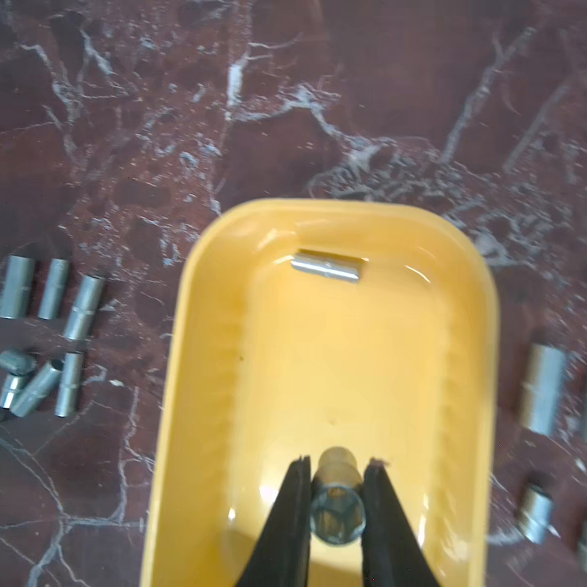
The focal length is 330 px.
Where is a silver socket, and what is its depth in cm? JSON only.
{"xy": [337, 507], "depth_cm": 7.9}
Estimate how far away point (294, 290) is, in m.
0.238
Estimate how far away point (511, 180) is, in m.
0.221
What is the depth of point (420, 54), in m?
0.240
